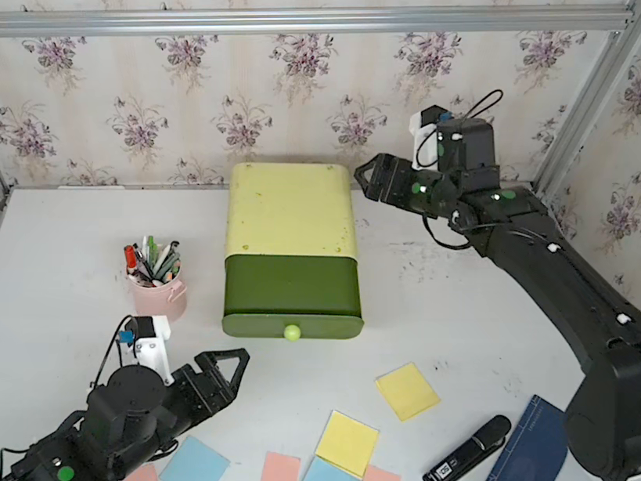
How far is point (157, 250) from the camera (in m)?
0.98
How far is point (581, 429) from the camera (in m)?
0.51
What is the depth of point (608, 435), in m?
0.48
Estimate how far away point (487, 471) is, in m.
0.85
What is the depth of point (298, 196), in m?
0.91
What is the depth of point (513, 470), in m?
0.85
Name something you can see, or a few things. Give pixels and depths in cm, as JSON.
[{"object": "dark blue notebook", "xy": [528, 461], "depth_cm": 85.5}, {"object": "pens in cup", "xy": [147, 262], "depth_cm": 98.4}]
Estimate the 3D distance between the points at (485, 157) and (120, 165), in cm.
78.7
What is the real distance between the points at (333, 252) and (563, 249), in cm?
32.9
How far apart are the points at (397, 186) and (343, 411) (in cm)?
37.5
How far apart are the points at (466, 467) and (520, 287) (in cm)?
37.5
